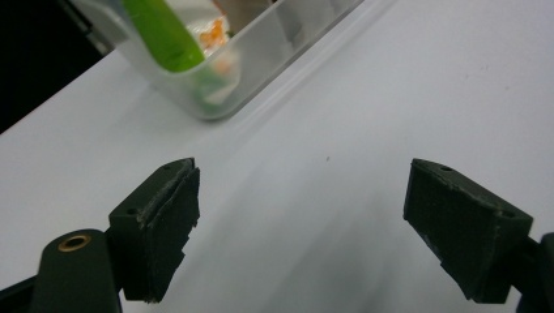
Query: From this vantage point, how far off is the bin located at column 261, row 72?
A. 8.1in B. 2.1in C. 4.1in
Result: A
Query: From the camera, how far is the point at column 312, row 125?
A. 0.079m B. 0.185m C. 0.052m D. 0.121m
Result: B
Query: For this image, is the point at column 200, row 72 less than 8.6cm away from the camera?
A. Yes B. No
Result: B
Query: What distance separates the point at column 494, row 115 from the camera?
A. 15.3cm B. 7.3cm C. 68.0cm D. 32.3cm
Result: A
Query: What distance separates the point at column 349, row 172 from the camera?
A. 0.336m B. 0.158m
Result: B
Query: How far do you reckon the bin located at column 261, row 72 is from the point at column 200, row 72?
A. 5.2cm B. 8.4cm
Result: A
